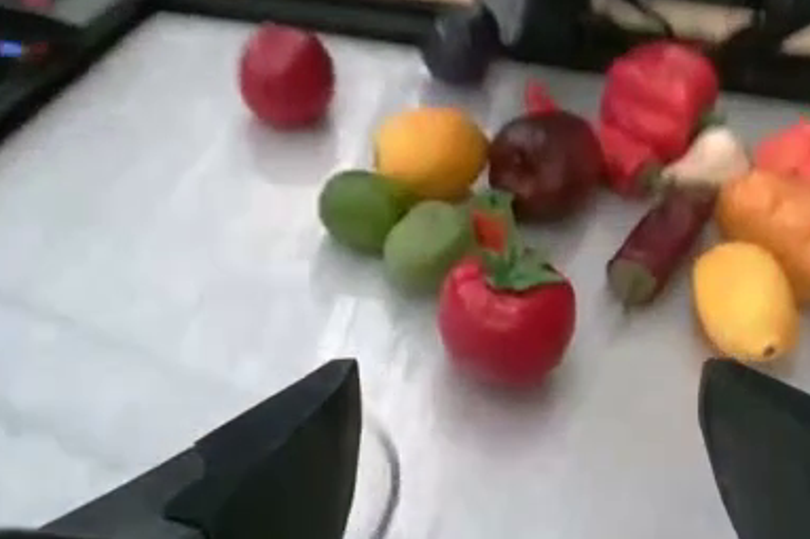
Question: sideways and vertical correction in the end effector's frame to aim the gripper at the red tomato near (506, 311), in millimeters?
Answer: 7 mm to the right, 69 mm down

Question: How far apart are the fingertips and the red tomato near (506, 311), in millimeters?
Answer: 208 mm

